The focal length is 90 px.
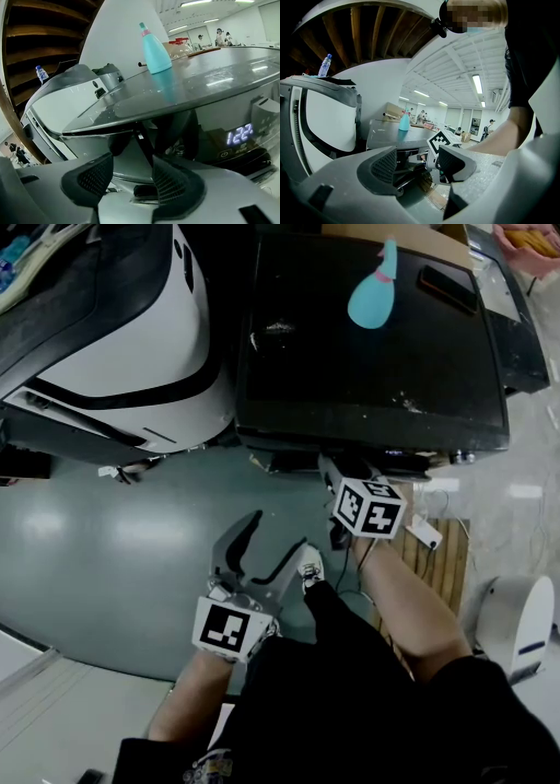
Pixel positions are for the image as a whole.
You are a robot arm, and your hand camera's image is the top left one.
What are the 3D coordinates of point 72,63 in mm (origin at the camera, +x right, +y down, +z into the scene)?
(-456, -330, 474)

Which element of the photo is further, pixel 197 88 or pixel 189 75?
pixel 189 75

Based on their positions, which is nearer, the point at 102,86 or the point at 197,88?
the point at 197,88

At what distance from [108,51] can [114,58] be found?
0.526ft

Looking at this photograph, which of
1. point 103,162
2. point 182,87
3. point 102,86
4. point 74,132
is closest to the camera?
point 103,162

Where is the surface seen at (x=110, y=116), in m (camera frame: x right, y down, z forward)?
(-0.038, 0.007, 0.112)

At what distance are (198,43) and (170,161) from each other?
5.254 meters

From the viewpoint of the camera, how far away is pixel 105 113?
0.125m

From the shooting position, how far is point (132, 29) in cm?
112.5

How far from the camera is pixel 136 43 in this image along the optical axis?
4.088 feet

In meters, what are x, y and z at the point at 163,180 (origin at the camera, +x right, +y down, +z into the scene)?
(0.024, 0.066, 0.075)

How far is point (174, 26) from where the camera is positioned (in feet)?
9.719

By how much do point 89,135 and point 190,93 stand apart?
134 millimetres

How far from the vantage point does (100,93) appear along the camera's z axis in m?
0.573

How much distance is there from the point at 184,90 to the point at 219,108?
0.158 feet

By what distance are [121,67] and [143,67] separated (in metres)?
0.380

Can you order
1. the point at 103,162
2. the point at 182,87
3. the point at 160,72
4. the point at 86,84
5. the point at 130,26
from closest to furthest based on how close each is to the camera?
the point at 103,162, the point at 182,87, the point at 160,72, the point at 86,84, the point at 130,26

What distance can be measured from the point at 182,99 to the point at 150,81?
10.0cm

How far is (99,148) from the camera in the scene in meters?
0.114

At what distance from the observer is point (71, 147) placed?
138 millimetres

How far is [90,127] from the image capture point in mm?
110

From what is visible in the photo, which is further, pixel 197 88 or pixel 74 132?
pixel 74 132

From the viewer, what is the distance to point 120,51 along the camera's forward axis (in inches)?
51.63
